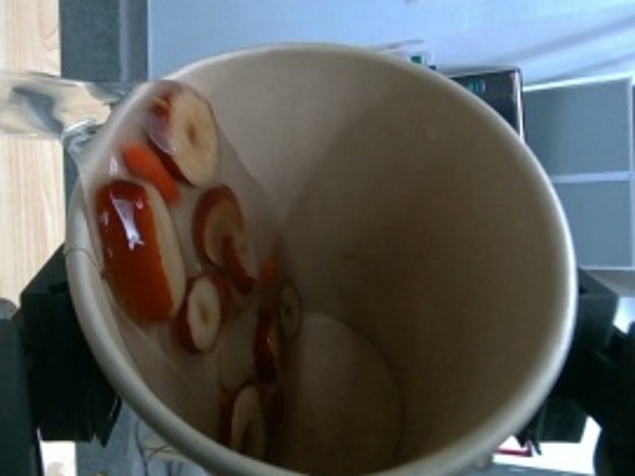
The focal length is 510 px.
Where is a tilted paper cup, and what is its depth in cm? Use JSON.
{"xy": [317, 263], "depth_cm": 13.8}
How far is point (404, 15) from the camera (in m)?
1.40
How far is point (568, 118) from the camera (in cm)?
185.3
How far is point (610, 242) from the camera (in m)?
1.83
